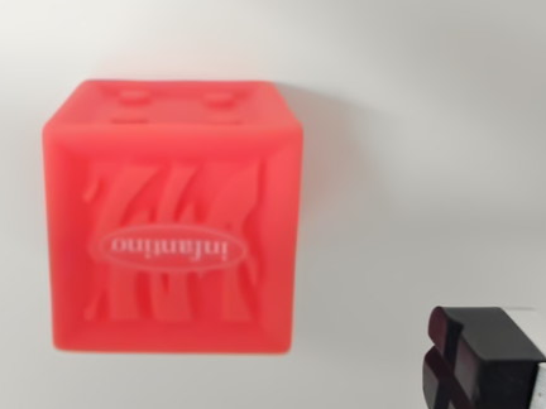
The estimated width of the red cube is 2.1 in.
